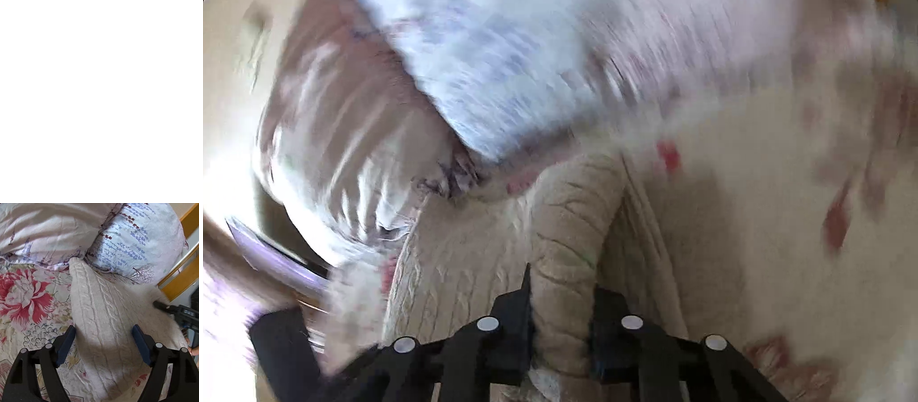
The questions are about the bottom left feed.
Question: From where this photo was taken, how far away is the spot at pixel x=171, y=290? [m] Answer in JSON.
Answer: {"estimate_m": 1.33}

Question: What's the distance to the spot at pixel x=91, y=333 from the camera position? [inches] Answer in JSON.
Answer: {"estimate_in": 4}

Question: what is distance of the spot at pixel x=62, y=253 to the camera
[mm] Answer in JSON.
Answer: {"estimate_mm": 166}

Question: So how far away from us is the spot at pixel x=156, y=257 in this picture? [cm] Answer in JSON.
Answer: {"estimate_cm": 27}

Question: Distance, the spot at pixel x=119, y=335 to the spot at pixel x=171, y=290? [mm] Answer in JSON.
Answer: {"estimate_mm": 1755}

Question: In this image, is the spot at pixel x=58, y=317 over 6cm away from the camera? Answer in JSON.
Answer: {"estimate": true}

